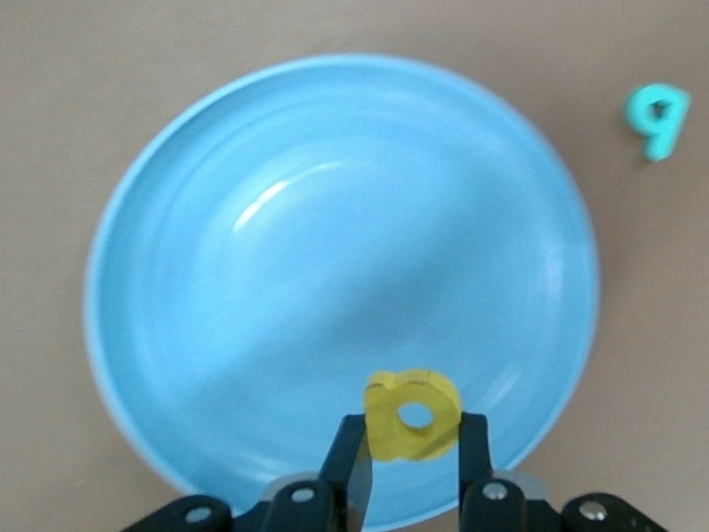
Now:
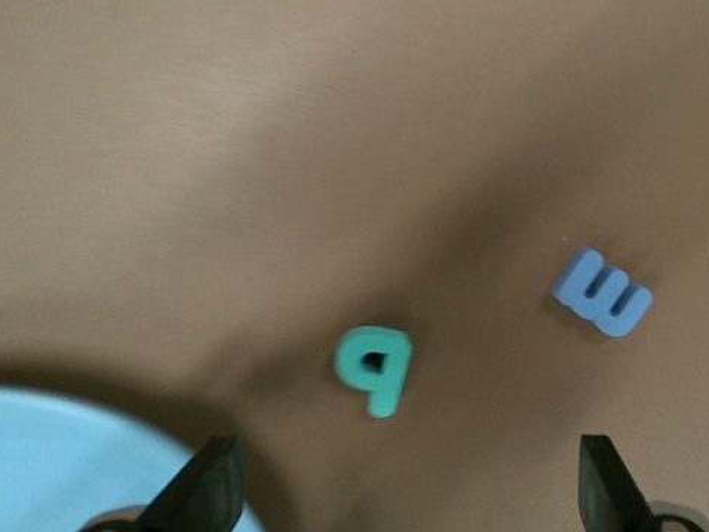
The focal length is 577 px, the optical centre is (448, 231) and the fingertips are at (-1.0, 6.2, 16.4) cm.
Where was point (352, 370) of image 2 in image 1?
[639, 116]
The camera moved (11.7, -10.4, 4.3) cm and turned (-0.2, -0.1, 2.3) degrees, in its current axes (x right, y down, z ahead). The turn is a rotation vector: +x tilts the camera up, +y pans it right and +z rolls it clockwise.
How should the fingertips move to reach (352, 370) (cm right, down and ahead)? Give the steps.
Match in image 1: (639, 116)
Lens distortion: small
Without the rotation = (639, 116) rotated by (0.2, 0.1, -2.3) degrees = (635, 106)
Shift in x = 635 - 352 = 283 px
Pixels from centre = 635 - 448 = 187 px
Depth = (focal length * move right - pixels from centre * move ahead) / shift = (577 * 11.7 - 187 * 4.3) / 283 = (6750.9 - 804.1) / 283 = 5946.8 / 283 = 21.0 cm
Right of the camera = (x - centre x) * depth / focal length = (352 - 448) * 21.0 / 577 = -3.5 cm
Down from the camera = (y - centre y) * depth / focal length = (370 - 231) * 21.0 / 577 = 5.1 cm
From the fingertips = (right, down, depth) - fingertips = (-3.5, 5.1, 21.0) - (-1.0, 6.2, 16.4) = (-2.5, -1.1, 4.6) cm
Between the fingers? no
